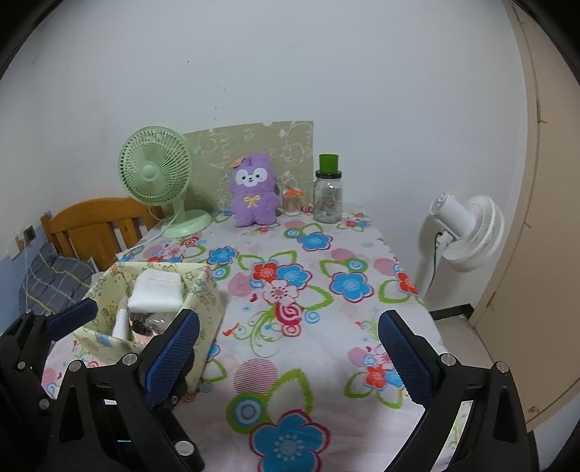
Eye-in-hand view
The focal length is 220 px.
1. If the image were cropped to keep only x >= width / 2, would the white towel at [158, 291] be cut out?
yes
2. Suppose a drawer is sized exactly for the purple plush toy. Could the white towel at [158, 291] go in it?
yes
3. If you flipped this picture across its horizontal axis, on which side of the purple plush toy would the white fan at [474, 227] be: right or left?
right
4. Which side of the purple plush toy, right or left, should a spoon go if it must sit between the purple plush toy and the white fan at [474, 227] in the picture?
right
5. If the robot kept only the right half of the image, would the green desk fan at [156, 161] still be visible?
no
